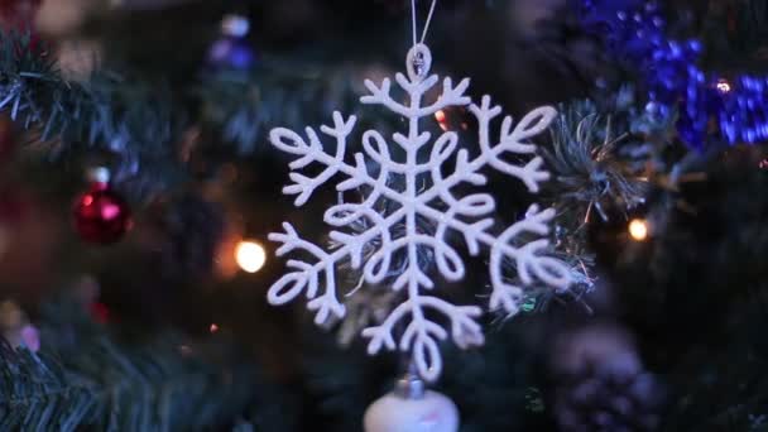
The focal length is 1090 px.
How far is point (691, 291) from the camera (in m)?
0.52
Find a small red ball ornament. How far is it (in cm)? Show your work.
Pixel: (101, 212)
Edge pixels: (96, 171), (105, 243)
Span in the image = sqrt((105 - 96)^2 + (243 - 171)^2) = 73 px
True span ≈ 3.5 cm
Depth = focal length * true span / span in the image = 1090 * 3.5 / 73 = 52.3 cm
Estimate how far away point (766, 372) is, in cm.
44.2
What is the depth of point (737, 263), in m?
0.51
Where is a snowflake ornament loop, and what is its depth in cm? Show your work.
Pixel: (414, 209)
Edge pixels: (369, 353), (468, 80)
Span in the image = sqrt((468 - 369)^2 + (353 - 80)^2) = 290 px
True span ≈ 10.5 cm
Depth = focal length * true span / span in the image = 1090 * 10.5 / 290 = 39.5 cm
